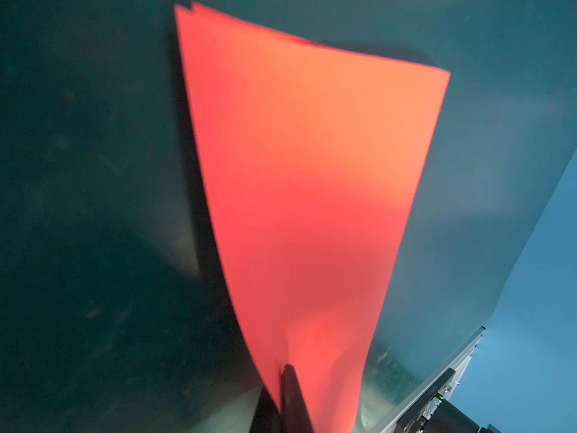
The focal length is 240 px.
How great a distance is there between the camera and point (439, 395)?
37.5 centimetres

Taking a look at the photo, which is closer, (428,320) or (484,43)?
(484,43)

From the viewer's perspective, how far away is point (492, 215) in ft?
0.776

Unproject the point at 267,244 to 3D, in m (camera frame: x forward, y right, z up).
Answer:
(0.071, -0.006, -0.008)

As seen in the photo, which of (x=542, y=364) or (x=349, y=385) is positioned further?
(x=542, y=364)

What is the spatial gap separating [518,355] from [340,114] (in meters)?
0.726

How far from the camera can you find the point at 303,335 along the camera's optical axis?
9.7 centimetres

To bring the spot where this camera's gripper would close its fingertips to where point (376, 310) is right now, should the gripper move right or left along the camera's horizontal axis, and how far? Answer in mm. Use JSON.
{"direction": "right", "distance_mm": 55}

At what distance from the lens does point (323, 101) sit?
0.220 feet

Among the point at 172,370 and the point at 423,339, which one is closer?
the point at 172,370

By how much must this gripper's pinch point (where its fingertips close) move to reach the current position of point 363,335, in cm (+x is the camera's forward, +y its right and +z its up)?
(4.8, 4.8, -0.9)

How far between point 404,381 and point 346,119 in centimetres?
28.8

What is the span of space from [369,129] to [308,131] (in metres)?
0.026

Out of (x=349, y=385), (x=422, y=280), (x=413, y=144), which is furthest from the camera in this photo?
(x=422, y=280)

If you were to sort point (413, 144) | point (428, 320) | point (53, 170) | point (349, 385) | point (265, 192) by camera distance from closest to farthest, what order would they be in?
1. point (53, 170)
2. point (265, 192)
3. point (413, 144)
4. point (349, 385)
5. point (428, 320)

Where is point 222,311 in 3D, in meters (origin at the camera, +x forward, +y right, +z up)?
(0.072, -0.020, -0.027)

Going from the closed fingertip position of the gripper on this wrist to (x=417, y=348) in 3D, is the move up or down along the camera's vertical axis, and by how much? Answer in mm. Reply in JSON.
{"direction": "down", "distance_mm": 69}

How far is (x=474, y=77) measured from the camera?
119mm

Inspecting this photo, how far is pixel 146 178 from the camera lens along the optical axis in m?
0.048

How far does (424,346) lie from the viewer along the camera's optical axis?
25.9cm

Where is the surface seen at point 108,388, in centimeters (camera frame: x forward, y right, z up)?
(5.7, -4.6, -4.0)

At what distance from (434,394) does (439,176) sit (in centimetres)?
39.5

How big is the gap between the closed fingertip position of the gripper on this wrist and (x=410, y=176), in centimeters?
9.3

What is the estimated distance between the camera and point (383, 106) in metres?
0.083

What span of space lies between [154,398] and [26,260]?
0.050 metres

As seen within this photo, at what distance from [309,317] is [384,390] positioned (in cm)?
18.6

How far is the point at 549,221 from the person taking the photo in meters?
0.470
